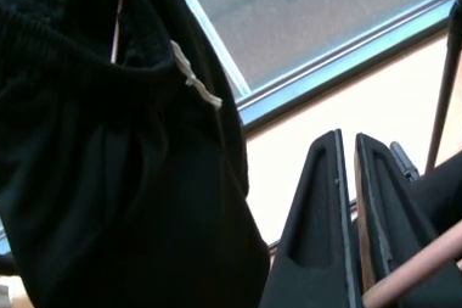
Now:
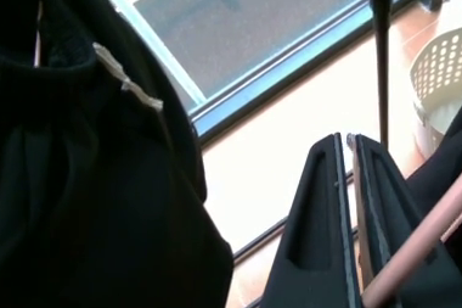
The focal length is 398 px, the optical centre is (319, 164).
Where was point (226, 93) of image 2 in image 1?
[274, 86]
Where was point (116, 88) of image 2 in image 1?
[181, 83]
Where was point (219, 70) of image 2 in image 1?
[270, 62]
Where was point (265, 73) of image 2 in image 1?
[315, 70]
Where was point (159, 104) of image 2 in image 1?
[219, 101]
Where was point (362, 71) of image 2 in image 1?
[414, 79]
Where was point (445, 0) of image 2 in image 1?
out of view
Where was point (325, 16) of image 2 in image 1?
[382, 19]
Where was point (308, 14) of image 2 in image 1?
[366, 15]
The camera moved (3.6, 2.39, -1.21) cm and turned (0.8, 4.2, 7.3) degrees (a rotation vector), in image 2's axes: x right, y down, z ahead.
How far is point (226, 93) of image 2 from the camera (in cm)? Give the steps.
In image 1: (274, 86)
Lens distortion: small
Corrected for the turn = (274, 86) rotated by (-0.8, -4.2, -7.3) degrees = (235, 99)
Shift in x = 235 - 226 = 9 px, too small to triangulate
Estimated depth: about 148.3 cm
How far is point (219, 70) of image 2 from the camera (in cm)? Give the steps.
In image 1: (270, 62)
Lens distortion: small
Corrected for the turn = (270, 62) rotated by (-0.8, -4.2, -7.3) degrees = (228, 76)
Shift in x = 228 - 219 = 9 px, too small to triangulate
Estimated depth: about 140.7 cm
